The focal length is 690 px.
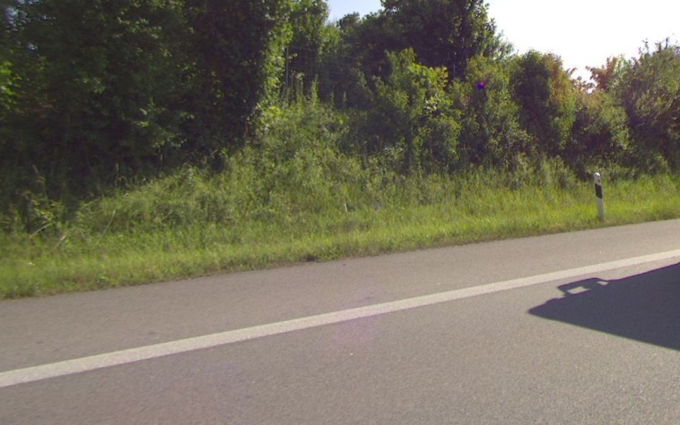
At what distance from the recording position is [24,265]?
8.13 meters

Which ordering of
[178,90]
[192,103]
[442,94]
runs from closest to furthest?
[178,90]
[192,103]
[442,94]

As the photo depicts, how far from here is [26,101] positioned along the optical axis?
1221 cm

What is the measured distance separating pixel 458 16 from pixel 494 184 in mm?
6638

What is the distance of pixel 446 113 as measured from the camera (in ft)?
54.6

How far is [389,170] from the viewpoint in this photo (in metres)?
14.9

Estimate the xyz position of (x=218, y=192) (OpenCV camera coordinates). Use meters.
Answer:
(-2.07, -0.36, 12.39)

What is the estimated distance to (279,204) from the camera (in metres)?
12.8

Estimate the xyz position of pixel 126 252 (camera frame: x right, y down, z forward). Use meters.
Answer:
(-3.01, 0.52, 10.43)

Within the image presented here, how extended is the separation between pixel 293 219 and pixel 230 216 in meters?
1.16

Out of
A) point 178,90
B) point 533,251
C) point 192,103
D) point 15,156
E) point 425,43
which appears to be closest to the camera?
point 533,251

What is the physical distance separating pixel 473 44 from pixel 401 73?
4.94 metres

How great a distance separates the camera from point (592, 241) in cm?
1052

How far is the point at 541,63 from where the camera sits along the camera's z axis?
18782 millimetres

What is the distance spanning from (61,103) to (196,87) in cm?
370

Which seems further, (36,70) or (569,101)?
(569,101)

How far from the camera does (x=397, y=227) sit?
12.4 m

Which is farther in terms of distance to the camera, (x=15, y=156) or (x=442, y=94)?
(x=442, y=94)

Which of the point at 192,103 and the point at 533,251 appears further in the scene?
the point at 192,103

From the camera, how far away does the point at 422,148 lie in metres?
15.7

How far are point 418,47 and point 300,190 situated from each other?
8.63 meters

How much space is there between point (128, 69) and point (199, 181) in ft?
7.25

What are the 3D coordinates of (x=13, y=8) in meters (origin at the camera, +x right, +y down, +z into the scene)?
(-5.03, -3.06, 11.20)
